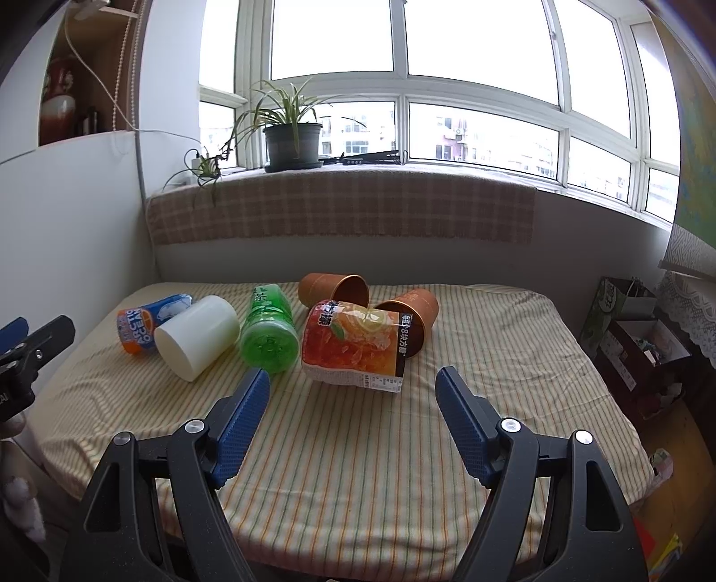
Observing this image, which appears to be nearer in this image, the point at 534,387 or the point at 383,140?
the point at 534,387

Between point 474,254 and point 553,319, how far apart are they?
8.95 inches

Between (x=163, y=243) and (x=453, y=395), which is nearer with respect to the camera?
(x=453, y=395)

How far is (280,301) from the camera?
0.331m

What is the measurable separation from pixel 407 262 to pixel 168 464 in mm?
543

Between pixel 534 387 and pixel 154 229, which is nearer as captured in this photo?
pixel 534 387

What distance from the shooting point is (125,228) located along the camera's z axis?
0.484 m

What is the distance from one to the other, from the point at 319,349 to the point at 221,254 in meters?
0.467

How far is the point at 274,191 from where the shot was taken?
514 millimetres

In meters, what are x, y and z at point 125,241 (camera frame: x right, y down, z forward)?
(-0.553, -0.136, 0.490)

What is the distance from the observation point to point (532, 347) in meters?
0.308

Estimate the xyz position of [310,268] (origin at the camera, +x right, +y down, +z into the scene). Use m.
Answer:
(-0.090, -0.063, 0.580)

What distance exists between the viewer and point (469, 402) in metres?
0.085

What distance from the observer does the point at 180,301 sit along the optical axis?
32.5cm

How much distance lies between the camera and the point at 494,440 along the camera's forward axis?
0.066m

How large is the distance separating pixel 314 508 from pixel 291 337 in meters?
0.170

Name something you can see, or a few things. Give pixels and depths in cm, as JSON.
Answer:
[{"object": "bed", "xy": [470, 358], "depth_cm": 30.5}]

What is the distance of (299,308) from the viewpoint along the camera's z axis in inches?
16.30
